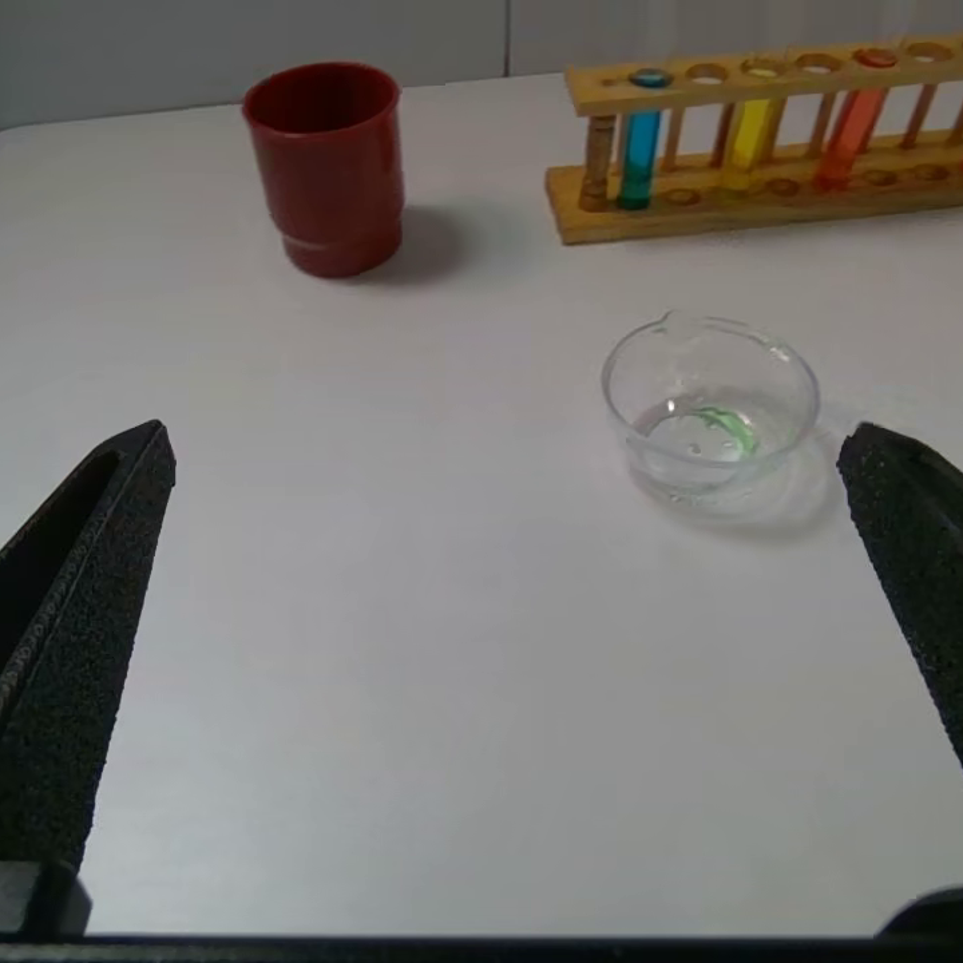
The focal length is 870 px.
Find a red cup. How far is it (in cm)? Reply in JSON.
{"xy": [323, 109], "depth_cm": 48.3}
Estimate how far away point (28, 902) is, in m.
0.061
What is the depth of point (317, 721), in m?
0.322
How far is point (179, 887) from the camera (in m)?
0.287
